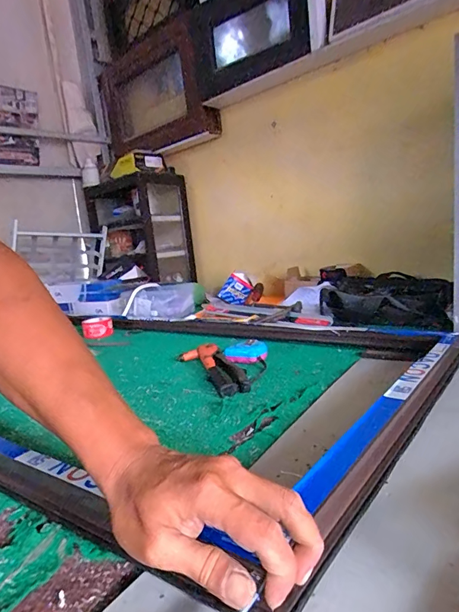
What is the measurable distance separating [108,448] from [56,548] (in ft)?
0.38

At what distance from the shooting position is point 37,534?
348 millimetres

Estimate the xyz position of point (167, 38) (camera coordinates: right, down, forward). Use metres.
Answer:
(-0.226, -0.975, 1.473)

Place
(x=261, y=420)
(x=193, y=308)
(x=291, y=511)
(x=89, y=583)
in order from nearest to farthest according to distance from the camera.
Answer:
(x=291, y=511) < (x=89, y=583) < (x=261, y=420) < (x=193, y=308)

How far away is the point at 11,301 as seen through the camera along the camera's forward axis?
319 mm

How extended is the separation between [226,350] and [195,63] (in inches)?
43.18

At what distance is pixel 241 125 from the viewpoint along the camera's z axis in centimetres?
132.0

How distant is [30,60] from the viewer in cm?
159.6

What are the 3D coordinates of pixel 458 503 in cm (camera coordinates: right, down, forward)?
(19.1, 16.5, 33.8)

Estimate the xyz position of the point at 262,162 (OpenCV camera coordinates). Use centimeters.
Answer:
(10.9, -47.4, 133.6)

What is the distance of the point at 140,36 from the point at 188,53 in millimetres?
339

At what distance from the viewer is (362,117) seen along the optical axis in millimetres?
1048

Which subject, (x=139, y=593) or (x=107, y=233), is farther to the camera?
(x=107, y=233)

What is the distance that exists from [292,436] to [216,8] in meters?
1.35

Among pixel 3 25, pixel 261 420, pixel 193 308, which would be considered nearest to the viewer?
pixel 261 420

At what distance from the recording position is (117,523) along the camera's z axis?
0.900 feet

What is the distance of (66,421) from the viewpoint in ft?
0.98

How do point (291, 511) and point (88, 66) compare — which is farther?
point (88, 66)

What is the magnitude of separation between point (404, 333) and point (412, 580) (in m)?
0.53

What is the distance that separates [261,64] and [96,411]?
113.6cm

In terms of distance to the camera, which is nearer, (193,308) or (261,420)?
(261,420)

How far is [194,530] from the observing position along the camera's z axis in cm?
25.9

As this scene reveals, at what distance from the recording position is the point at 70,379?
31.0cm
